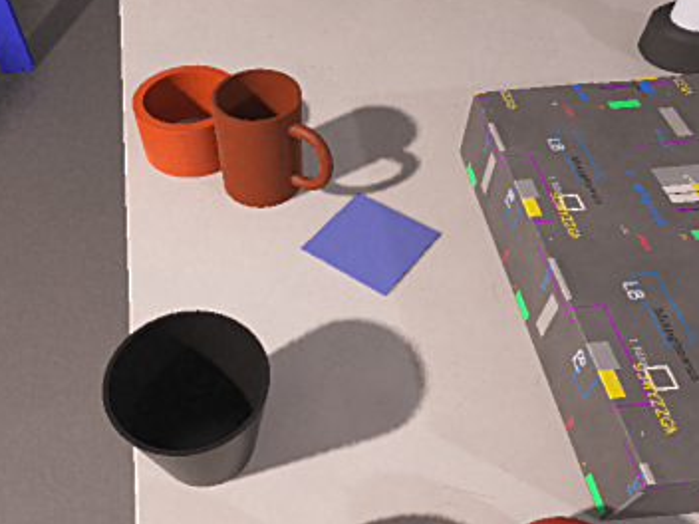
Does the box at pixel (692, 300) or pixel (72, 213) sit farther from the camera?
(A) the box at pixel (692, 300) (B) pixel (72, 213)
=> B
What is the distance between the camera and the cup at pixel (189, 393)?
(A) 74.4 centimeters (B) 37.0 centimeters
=> B
Pixel (493, 124) is it farther from camera than pixel (312, 380)?
(A) Yes (B) No
=> A
What's the depth of pixel (600, 149) in this frame?
(A) 112.0 centimeters (B) 172.7 centimeters (C) 72.6 centimeters (D) 47.0 centimeters
=> D
Find which of pixel (497, 245) and pixel (612, 292) lies farther from the camera.
(A) pixel (497, 245) (B) pixel (612, 292)
=> A
